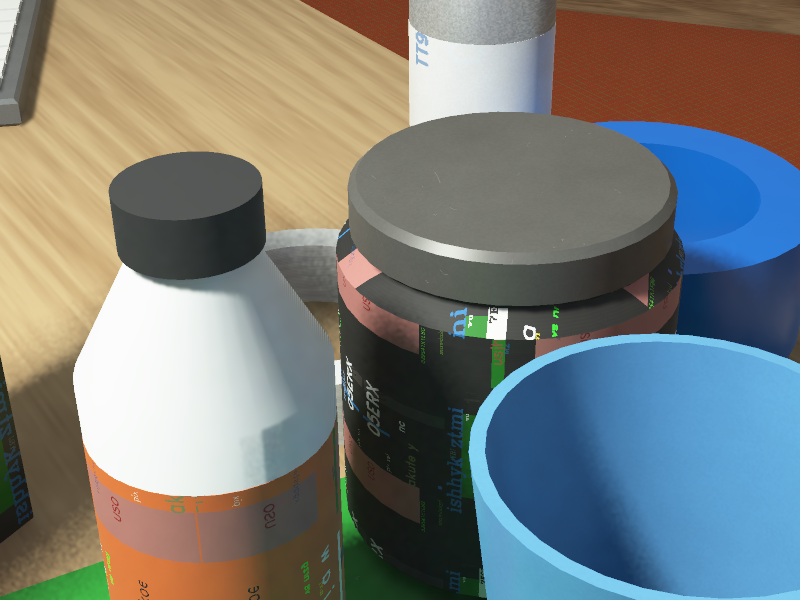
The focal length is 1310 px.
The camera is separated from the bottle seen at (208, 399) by 25.7 centimeters.
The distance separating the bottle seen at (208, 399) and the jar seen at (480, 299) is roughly 7.5 centimeters.
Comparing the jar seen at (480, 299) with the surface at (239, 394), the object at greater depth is the jar seen at (480, 299).
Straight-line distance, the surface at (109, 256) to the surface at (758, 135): 202.3 centimeters.
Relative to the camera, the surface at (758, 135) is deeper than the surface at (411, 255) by 206.7 centimeters.
